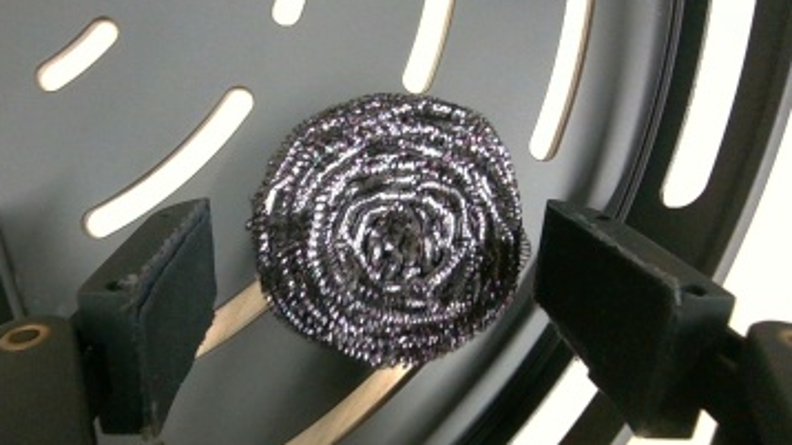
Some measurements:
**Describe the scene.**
A round, shiny metal scourer lies on a dark grey surface with curved slots. Black gripper fingers are on either side of it. Light-coloured areas show through the slots and beyond the curved edge.

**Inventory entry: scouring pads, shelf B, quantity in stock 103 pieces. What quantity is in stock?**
The quantity in stock is 103 pieces.

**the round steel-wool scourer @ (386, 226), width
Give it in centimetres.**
Best guess: 5.5cm.

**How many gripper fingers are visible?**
Two gripper fingers are visible.

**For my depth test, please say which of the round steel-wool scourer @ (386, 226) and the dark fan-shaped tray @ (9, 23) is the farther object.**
The dark fan-shaped tray sits farther back.

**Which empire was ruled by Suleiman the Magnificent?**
The Ottoman Empire

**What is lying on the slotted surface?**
A round metal scourer

